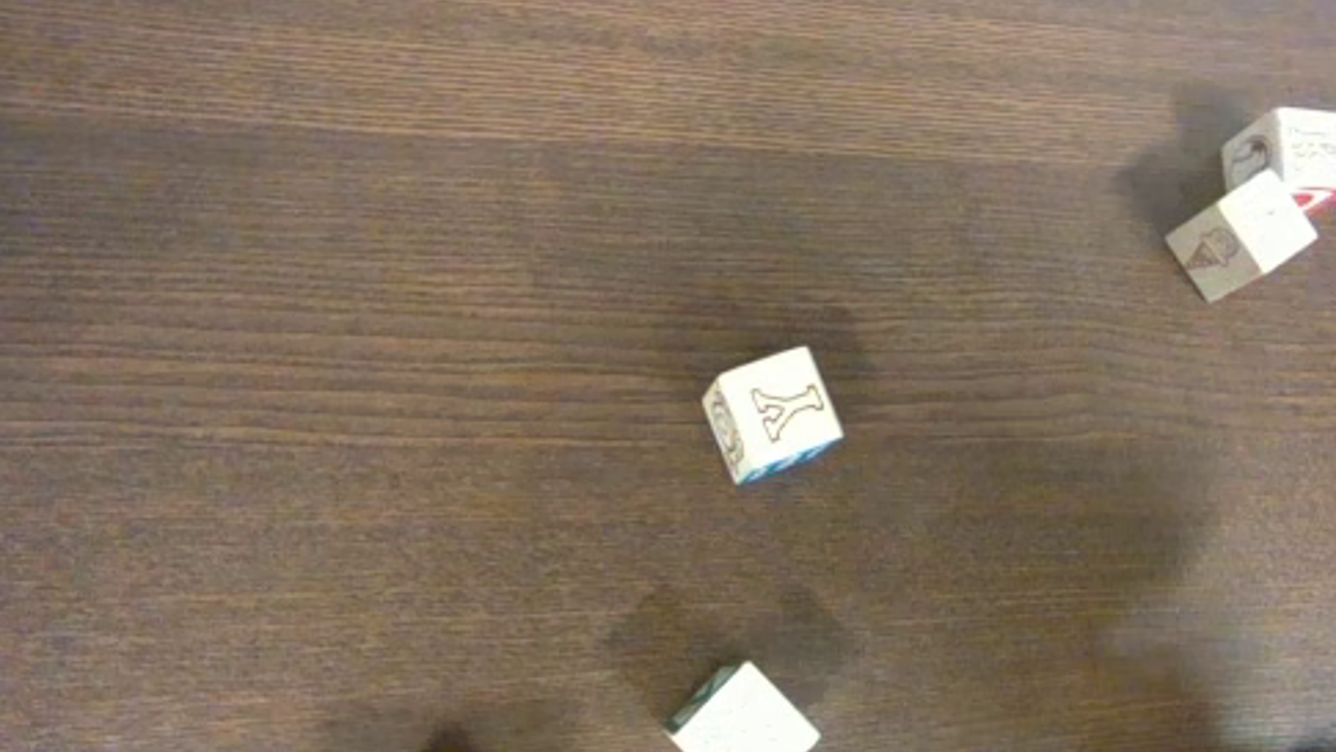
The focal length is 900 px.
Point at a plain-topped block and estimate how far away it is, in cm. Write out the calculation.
Position in the image: (1235, 243)
Endpoints: (1218, 203), (1265, 271)
Size in pixels = √((1265 − 1218)² + (271 − 203)²) = 83 px
Actual size ≈ 2.9 cm
Depth = focal length × actual size / size in pixels = 900 × 2.9 / 83 = 31.4 cm
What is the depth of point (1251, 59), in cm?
36.5
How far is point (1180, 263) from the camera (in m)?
0.34
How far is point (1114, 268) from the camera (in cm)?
33.4
